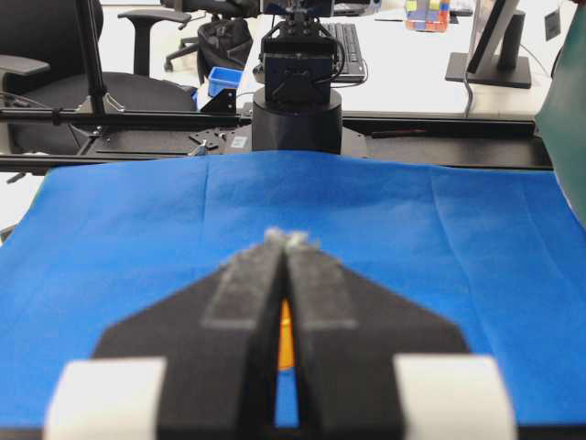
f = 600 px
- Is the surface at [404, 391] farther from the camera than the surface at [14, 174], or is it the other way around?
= surface at [14, 174]
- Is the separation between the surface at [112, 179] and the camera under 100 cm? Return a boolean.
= True
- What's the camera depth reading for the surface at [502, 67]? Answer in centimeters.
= 108.3
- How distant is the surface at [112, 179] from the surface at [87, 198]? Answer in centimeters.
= 4.3
